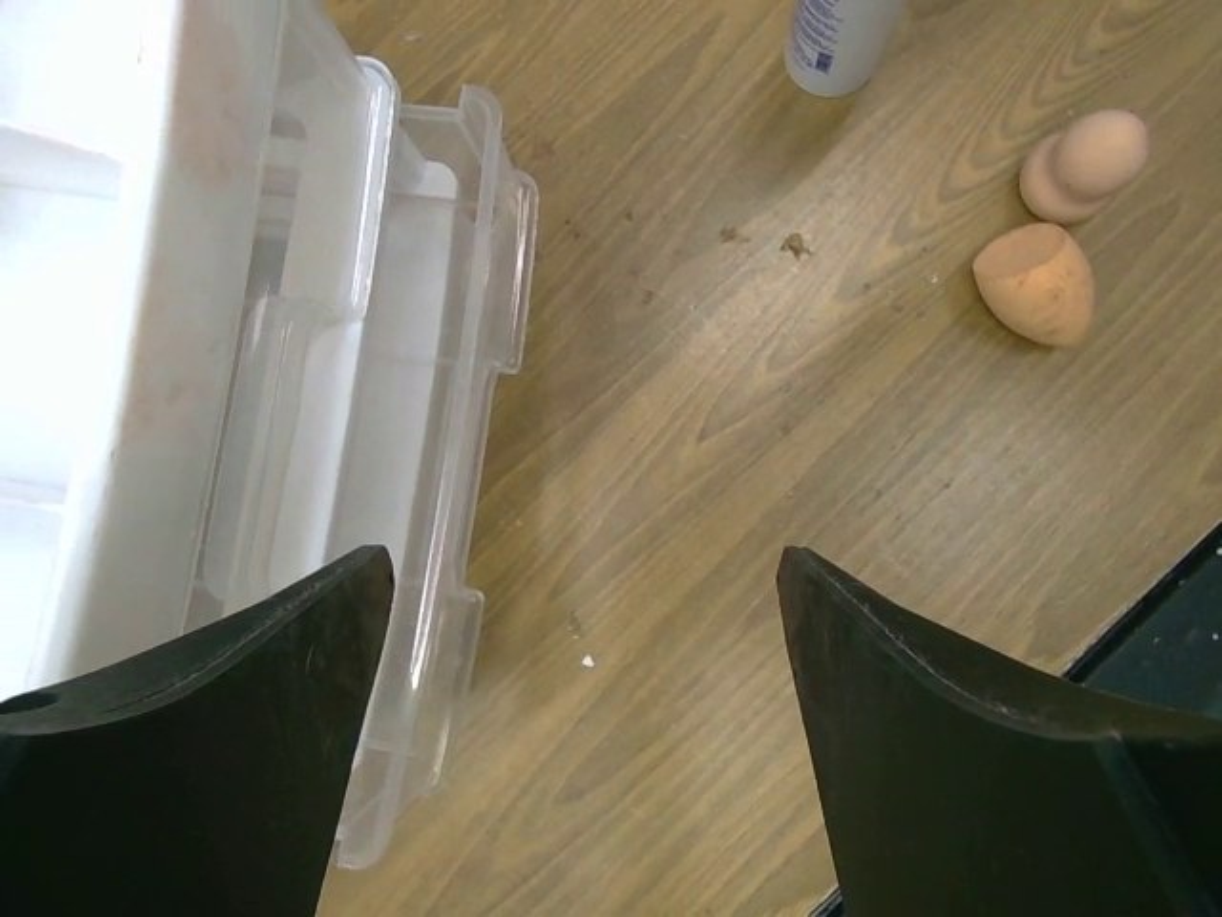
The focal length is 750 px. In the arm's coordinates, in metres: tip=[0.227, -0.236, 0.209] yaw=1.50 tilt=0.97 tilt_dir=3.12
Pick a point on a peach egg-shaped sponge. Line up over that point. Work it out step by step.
Peach egg-shaped sponge: at (1033, 272)
Spot straight below the gripper: (636, 549)
Error right in the picture ≈ 0.164 m
Error up in the picture ≈ 0.110 m
Picture right, in the arm's axes = (cos(yaw), sin(yaw)) = (cos(1.50), sin(1.50)) = (0.071, 0.997)
Picture up, in the arm's axes = (-sin(yaw), cos(yaw)) = (-0.997, 0.071)
Move = error right × picture right + error up × picture up = 0.164 × (0.071, 0.997) + 0.110 × (-0.997, 0.071) = (-0.098, 0.171) m
Target = tip + move = (0.227, -0.236) + (-0.098, 0.171) = (0.129, -0.065) m
Length of the move = √((-0.098)² + 0.171²) = 0.197 m
Lined up before the move (within 0.02 m)? 0.197 ≥ 0.02, so no
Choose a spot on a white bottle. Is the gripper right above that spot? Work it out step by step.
White bottle: at (837, 37)
Spot straight below the gripper: (636, 549)
Error right in the picture ≈ 0.087 m
Error up in the picture ≈ 0.209 m
Picture right, in the arm's axes = (cos(yaw), sin(yaw)) = (cos(1.50), sin(1.50)) = (0.071, 0.997)
Picture up, in the arm's axes = (-sin(yaw), cos(yaw)) = (-0.997, 0.071)
Move = error right × picture right + error up × picture up = 0.087 × (0.071, 0.997) + 0.209 × (-0.997, 0.071) = (-0.202, 0.102) m
Target = tip + move = (0.227, -0.236) + (-0.202, 0.102) = (0.025, -0.134) m
Length of the move = √((-0.202)² + 0.102²) = 0.226 m
Lined up (within 0.02 m)? 0.226 ≥ 0.02, so no
